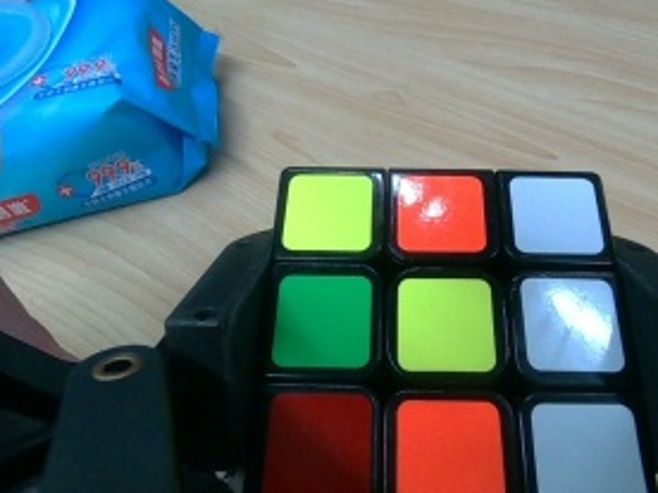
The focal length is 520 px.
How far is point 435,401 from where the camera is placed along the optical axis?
0.262 feet

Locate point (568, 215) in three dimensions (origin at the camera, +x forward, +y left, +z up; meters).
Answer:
(0.092, -0.044, 0.006)

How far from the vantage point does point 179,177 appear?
0.277 metres

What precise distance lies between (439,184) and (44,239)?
0.251 m

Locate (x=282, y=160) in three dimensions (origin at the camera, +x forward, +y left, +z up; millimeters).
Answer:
(284, 24, 46)

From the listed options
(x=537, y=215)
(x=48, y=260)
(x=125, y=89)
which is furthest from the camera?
(x=48, y=260)

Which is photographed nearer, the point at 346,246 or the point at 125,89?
the point at 346,246

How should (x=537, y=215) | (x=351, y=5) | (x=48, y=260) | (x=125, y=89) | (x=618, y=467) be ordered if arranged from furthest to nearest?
(x=351, y=5) → (x=48, y=260) → (x=125, y=89) → (x=537, y=215) → (x=618, y=467)

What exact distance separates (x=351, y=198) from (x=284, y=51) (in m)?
0.282

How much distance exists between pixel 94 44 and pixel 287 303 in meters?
0.235

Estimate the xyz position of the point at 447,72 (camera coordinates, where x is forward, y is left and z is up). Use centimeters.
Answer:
(30.3, -7.1, 10.4)

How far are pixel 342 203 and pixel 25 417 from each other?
6.9 cm

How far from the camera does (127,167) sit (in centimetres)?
26.6

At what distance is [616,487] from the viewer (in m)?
0.070

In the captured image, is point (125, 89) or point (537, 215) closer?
point (537, 215)

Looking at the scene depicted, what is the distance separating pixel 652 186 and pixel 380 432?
0.208m

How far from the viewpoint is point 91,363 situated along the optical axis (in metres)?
0.071

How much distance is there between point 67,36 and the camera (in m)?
0.274

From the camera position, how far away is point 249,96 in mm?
325

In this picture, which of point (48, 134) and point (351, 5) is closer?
point (48, 134)

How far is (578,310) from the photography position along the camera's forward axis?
0.273ft

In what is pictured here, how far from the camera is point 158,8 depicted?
298 mm

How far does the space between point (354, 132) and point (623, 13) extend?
189 millimetres
